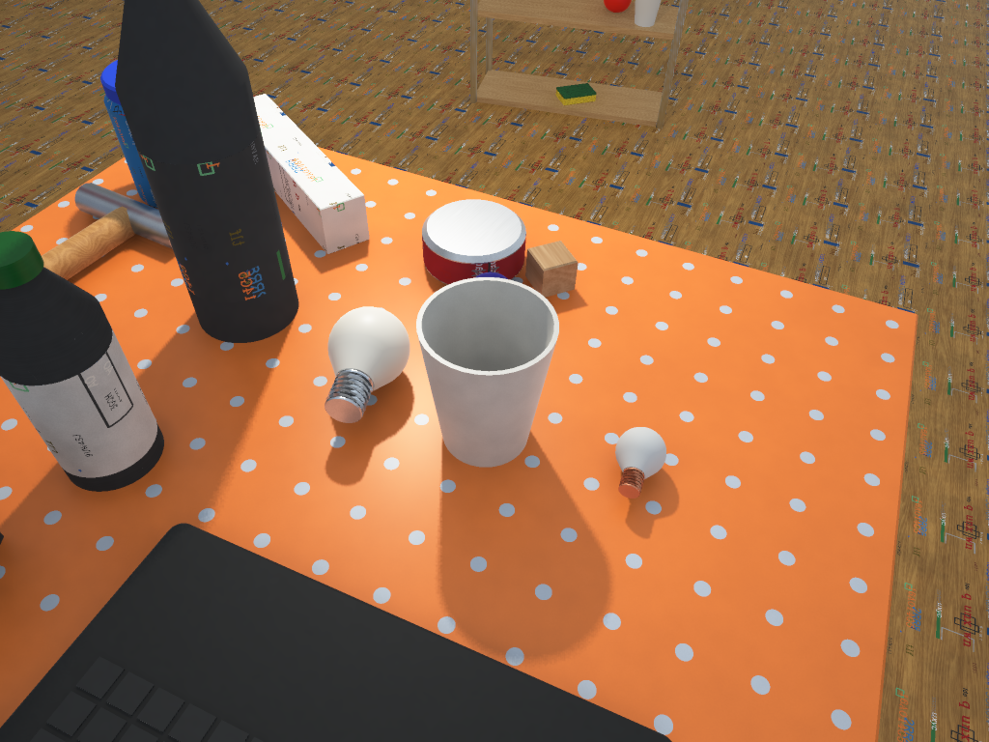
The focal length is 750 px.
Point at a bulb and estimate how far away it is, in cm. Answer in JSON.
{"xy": [363, 359], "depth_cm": 48.7}
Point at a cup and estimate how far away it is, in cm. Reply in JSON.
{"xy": [487, 342], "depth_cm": 48.7}
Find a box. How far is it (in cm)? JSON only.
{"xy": [311, 182], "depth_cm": 62.5}
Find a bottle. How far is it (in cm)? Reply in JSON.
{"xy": [71, 374], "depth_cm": 39.7}
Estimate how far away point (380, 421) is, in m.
0.508
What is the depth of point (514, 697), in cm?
37.3
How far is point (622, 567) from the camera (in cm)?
43.7
